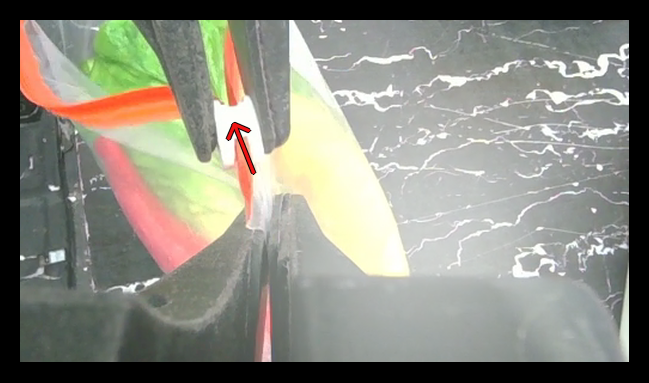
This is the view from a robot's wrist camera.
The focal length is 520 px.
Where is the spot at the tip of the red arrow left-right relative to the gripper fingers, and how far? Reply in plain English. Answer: 6 mm to the left to line up with the spot at the tip of the red arrow.
